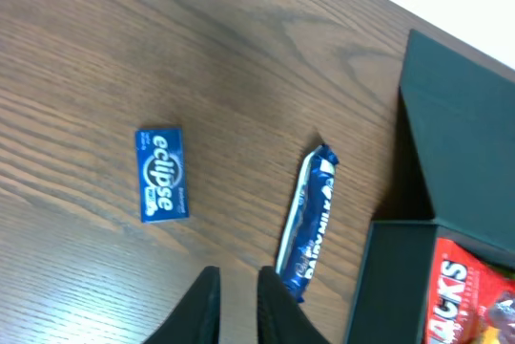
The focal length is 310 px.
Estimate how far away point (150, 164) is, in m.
0.255
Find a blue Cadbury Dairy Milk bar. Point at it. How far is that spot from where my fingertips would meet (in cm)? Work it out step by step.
Where the fingertips would meet: at (233, 282), depth ~ 9.5 cm
Blue Cadbury Dairy Milk bar: at (309, 210), depth ~ 28.7 cm
Ahead = object depth - fingertip depth = 28.7 - 9.5 = 19.2 cm
Right of the fingertips ~ 6.8 cm
Down from the fingertips ~ 0.2 cm
Total distance = sqrt(ahead**2 + right**2 + down**2) = sqrt(19.2**2 + 6.8**2 + 0.2**2) = 20.4 cm
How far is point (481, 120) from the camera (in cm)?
38.6
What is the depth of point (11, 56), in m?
0.259
